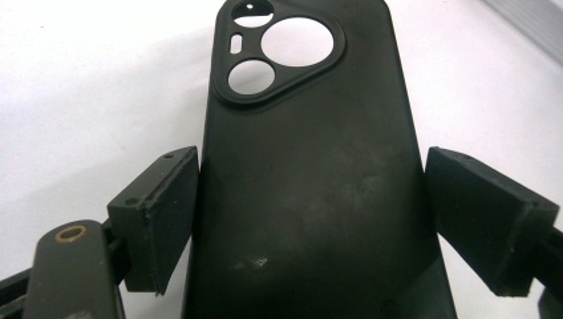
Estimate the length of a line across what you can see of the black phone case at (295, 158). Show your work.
Real span ≈ 7.3 cm
Opposite edges: (201, 158), (419, 159)
Span in the image = sqrt((419 - 201)^2 + (159 - 158)^2) = 218 px
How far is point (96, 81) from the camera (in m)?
0.147
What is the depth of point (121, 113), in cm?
14.3
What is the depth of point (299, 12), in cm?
12.3
